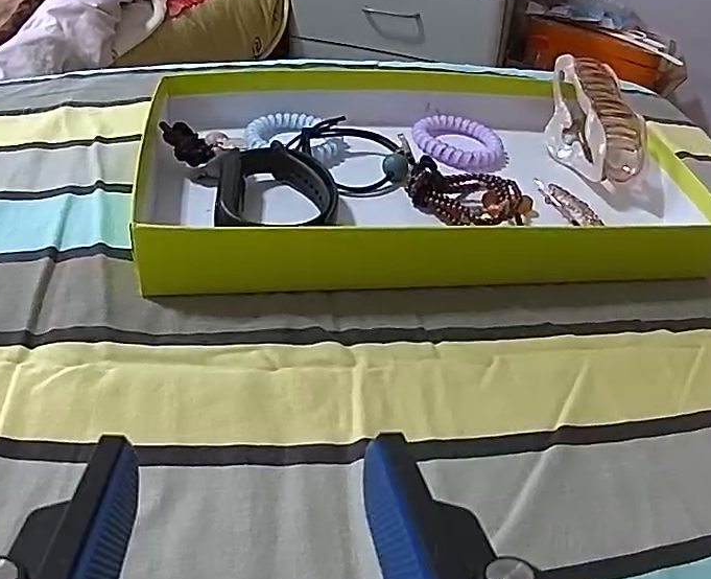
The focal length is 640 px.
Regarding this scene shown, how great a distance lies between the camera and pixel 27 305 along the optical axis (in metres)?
0.233

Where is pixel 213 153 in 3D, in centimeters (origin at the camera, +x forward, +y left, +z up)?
(30.2, 6.8, 6.6)

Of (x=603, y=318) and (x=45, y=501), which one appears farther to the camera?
(x=603, y=318)

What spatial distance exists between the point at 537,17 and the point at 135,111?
3.670 feet

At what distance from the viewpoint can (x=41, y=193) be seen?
11.53 inches

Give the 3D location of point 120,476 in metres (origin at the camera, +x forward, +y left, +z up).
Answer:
(0.100, 0.039, -0.032)

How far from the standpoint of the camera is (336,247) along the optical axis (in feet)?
0.793

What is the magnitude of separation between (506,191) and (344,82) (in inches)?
4.67

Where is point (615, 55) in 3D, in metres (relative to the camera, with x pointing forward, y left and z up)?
(1.178, -0.546, 0.465)

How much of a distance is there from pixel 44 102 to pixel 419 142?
243 mm

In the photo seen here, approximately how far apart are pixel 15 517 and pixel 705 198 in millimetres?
334

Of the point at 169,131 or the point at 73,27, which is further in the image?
the point at 73,27

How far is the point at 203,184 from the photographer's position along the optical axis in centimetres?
30.8

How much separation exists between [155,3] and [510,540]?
0.908 metres

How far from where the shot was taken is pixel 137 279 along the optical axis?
0.252 m

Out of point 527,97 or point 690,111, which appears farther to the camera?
point 690,111

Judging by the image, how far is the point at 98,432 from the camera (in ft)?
0.640

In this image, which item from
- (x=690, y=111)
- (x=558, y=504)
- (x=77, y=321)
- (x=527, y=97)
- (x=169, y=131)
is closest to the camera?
(x=558, y=504)

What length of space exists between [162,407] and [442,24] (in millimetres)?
988

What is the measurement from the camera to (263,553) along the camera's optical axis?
0.172m

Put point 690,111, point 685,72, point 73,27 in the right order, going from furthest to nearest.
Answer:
1. point 690,111
2. point 685,72
3. point 73,27

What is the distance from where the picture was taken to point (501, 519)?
0.621 ft

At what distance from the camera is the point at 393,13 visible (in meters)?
1.047
